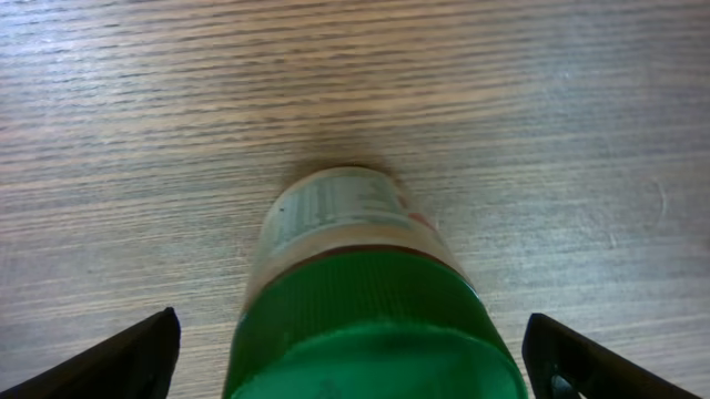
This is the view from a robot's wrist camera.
[request] depth from camera for the spot at pixel x=648, y=299
[reply] Approximately 184 millimeters.
[request] depth from camera for the spot at pixel x=701, y=293
[reply] Approximately 185 millimeters.
[request] depth from camera for the spot at pixel x=216, y=256
[reply] Approximately 149 millimeters.
[request] depth from camera for the spot at pixel x=660, y=100
[reply] Approximately 139 millimeters.
[request] depth from camera for the spot at pixel x=113, y=171
[reply] Approximately 130 millimeters.
